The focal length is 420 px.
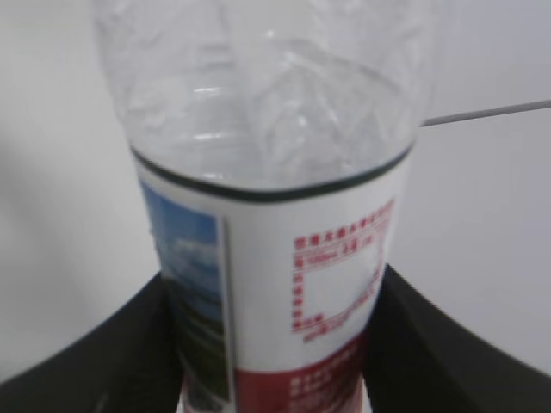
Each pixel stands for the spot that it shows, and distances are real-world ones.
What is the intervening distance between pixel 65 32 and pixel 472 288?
33.6 cm

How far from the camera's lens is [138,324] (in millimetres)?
81

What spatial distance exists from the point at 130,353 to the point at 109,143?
241mm

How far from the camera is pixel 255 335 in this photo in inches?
2.94

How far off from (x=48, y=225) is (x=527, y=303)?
0.334 m

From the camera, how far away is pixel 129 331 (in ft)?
0.259

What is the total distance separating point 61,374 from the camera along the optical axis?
0.066 metres

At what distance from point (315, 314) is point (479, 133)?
1.084ft

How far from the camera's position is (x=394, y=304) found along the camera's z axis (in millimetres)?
89

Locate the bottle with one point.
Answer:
[271,215]

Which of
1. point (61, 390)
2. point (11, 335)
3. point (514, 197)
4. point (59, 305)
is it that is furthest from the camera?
point (514, 197)

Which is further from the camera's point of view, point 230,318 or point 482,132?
point 482,132

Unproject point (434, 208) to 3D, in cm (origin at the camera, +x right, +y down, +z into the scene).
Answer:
(12.8, 1.4, 34.7)

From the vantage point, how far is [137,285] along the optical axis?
0.292m

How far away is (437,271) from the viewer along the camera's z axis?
1.082 feet

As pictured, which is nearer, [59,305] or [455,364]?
[455,364]

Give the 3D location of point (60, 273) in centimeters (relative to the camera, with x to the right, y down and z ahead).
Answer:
(-11.6, 4.4, 22.8)

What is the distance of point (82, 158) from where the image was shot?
0.260m
